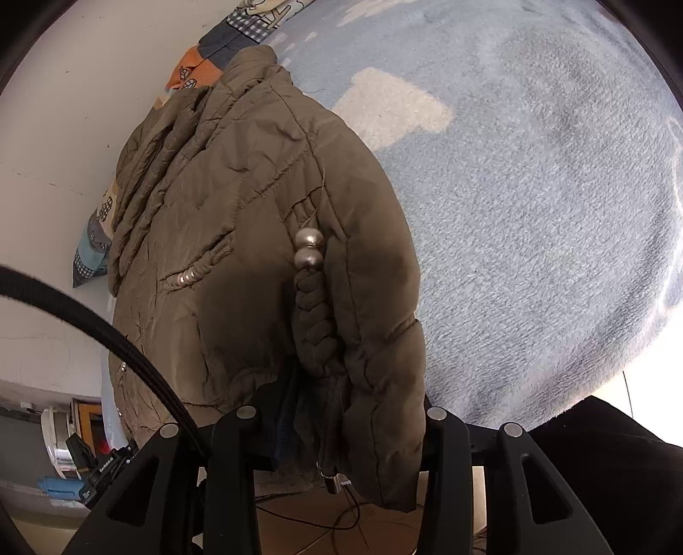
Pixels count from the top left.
Q1. Compute the depth of the jacket at pixel (239,213) in camera coordinates. (in cm) Tell me briefly.
A1. The range from the camera to the jacket at pixel (239,213) is 13.6cm.

Q2. Depth to pixel (229,240), please. (in cm) Tell me briefly.
A2. From the viewpoint of this photo, pixel (229,240) is 13.8cm away.

Q3. Point to the blanket, then give the depth in cm.
A3. (533,213), 8.3cm

Q4. Compared with pixel (258,238), is pixel (129,310) closer to the camera? Return a boolean.
A4. False

